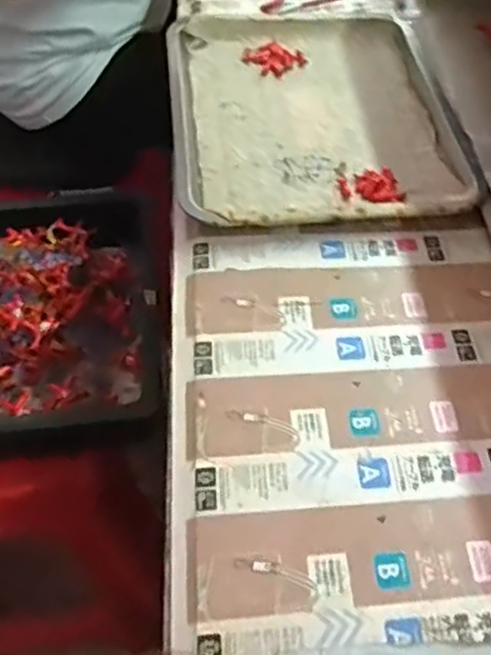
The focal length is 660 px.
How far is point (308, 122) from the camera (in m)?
0.619
